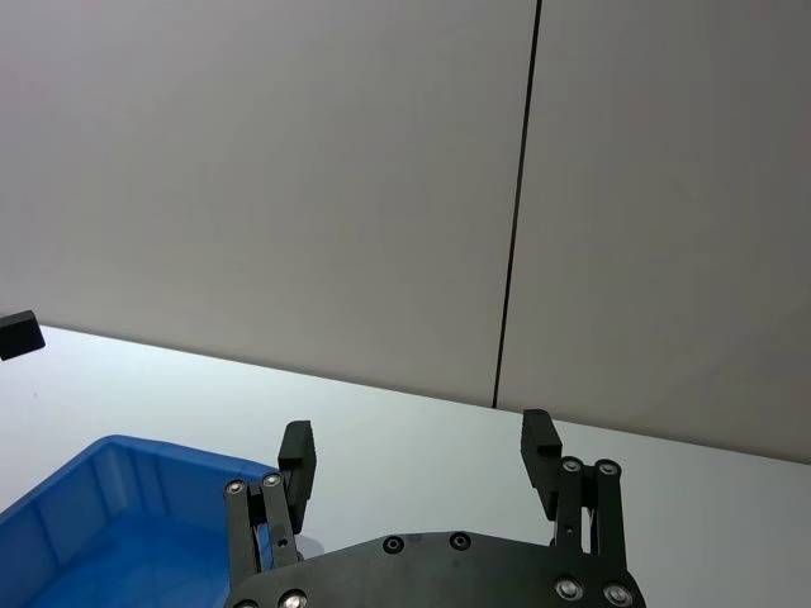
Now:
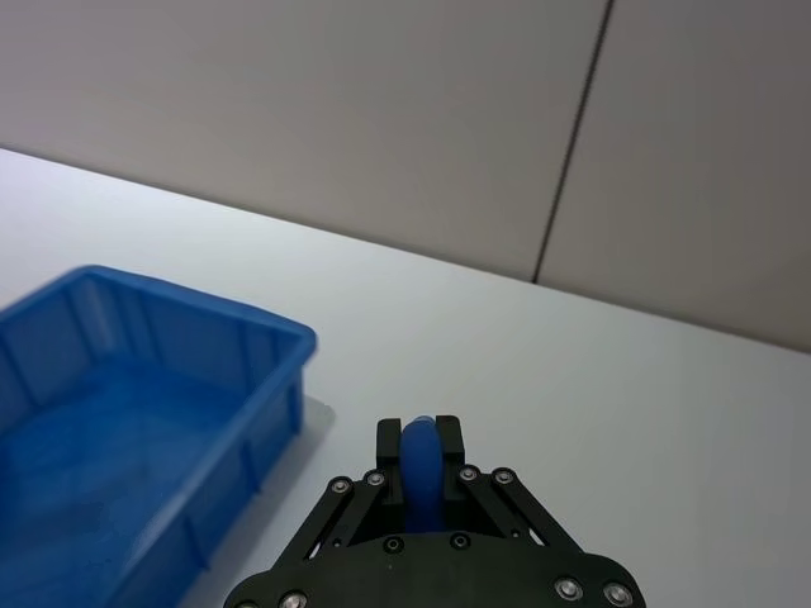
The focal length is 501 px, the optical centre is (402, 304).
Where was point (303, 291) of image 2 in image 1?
hidden
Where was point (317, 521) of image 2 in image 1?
on the gripper
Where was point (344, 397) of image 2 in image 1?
[331, 533]
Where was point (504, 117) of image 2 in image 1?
[451, 275]
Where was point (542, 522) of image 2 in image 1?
on the gripper
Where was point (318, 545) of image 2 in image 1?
on the gripper
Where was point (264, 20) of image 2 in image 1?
[251, 213]
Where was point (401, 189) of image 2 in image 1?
[373, 336]
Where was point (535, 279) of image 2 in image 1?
[495, 403]
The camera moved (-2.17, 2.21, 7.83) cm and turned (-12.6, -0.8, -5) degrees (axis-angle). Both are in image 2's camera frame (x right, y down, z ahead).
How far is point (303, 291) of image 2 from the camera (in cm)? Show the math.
Match in image 1: hidden, so can't triangulate
Depth by eye: about 45.6 cm
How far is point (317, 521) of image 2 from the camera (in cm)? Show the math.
Match in image 1: it moves with the camera, so can't triangulate
Depth by eye: about 13.0 cm
